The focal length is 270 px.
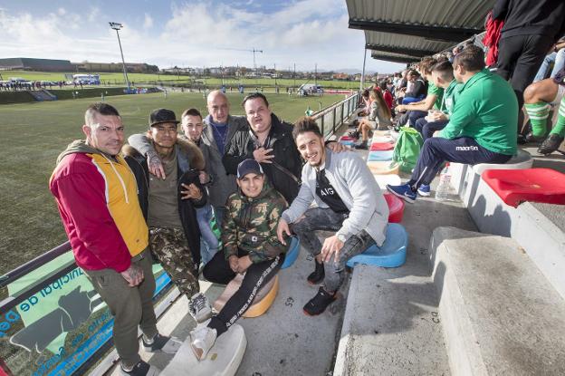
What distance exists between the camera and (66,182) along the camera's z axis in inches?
73.5

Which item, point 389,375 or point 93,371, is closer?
point 389,375

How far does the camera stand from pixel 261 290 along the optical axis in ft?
9.18

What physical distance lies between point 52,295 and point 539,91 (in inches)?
286

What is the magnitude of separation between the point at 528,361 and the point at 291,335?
1748mm

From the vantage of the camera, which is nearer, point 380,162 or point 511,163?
point 511,163

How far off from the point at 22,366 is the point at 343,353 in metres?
2.35

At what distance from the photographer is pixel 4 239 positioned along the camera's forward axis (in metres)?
6.39

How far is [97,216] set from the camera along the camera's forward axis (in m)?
1.97

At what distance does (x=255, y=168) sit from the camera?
285cm

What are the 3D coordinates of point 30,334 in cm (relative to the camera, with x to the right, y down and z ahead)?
(-192, 112, 207)

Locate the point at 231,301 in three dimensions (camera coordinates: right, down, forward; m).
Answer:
(-0.48, 1.05, 2.53)

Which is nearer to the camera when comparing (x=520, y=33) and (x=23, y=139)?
(x=520, y=33)

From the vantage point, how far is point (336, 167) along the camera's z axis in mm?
2715

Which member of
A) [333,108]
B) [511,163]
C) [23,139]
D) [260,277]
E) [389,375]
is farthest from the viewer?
[23,139]

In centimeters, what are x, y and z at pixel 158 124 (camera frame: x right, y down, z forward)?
(-131, -67, 288)

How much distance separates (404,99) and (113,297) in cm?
903

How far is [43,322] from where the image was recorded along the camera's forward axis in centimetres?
216

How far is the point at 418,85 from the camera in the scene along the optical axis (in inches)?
328

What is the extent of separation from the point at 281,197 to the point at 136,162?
1510mm

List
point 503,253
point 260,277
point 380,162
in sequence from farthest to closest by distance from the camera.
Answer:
point 380,162
point 260,277
point 503,253

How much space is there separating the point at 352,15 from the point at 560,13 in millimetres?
10919

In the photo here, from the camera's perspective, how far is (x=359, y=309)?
2.19m
